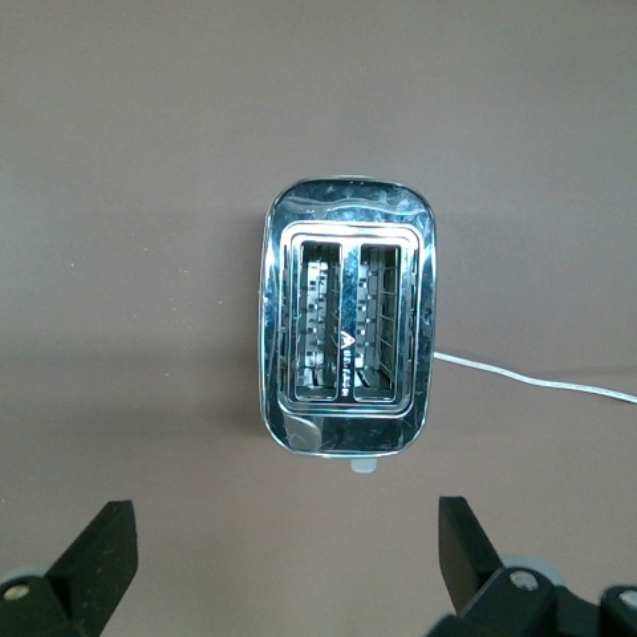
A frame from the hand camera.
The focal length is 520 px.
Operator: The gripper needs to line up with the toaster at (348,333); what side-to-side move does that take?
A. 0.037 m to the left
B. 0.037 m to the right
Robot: B
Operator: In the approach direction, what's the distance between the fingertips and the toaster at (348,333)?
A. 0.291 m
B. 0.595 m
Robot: A
